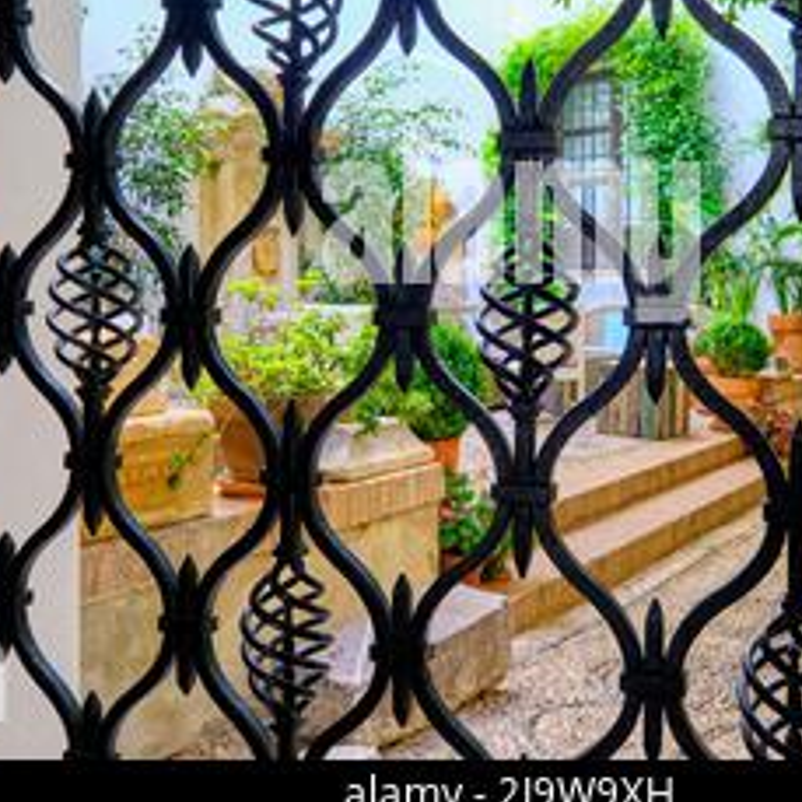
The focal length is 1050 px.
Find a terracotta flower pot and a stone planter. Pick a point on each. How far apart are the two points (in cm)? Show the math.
Terracotta flower pot: pixel (246, 446), depth: about 364.9 cm
Stone planter: pixel (166, 467), depth: about 321.6 cm
Offset across the image: about 13.8 cm
Depth offset = 364.9 - 321.6 = 43.3 cm
Straight-line distance = sqrt(offset across the image^2 + depth offset^2) = sqrt(13.8^2 + 43.3^2) = 45.4 cm
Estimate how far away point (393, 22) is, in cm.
132.4
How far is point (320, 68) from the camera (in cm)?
136.3
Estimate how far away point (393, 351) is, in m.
1.33
